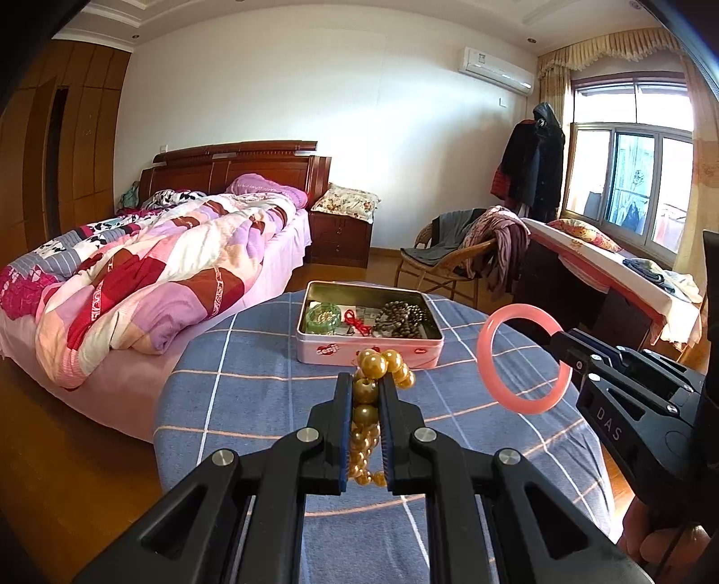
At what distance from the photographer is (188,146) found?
2.015 m

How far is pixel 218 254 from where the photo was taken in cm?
82.3

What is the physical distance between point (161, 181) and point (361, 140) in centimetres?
200.2

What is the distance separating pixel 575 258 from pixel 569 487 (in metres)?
1.310

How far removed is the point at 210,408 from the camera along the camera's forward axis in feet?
0.834

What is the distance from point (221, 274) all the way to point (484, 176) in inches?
103.54

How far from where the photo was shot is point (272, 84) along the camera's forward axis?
184.8 centimetres

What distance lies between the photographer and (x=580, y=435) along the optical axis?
0.797 feet

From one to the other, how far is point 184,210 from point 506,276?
66.36 inches

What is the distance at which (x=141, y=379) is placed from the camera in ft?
1.588

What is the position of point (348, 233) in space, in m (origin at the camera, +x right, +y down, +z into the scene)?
(-0.115, -0.627, 2.208)

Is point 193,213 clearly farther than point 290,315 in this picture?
Yes

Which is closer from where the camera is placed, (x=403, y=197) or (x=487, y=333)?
(x=487, y=333)

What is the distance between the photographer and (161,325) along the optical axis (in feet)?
1.619

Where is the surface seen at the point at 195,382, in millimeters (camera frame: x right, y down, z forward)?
(-198, 87, 278)

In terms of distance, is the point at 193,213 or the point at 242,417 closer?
the point at 242,417

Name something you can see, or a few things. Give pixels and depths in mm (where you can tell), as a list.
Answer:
- blue checked cloth [252, 404]: 276 mm
- green bracelet [321, 317]
- open pink tin [360, 355]
- patchwork quilt [148, 274]: 665 mm
- bangle [485, 355]

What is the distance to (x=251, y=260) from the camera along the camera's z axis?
0.894 metres
